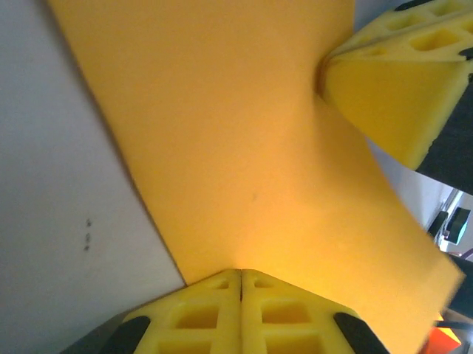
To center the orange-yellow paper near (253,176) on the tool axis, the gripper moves 0.4 centimeters right and 3.3 centimeters up.
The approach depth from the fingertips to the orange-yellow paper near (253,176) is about 1.1 centimeters.
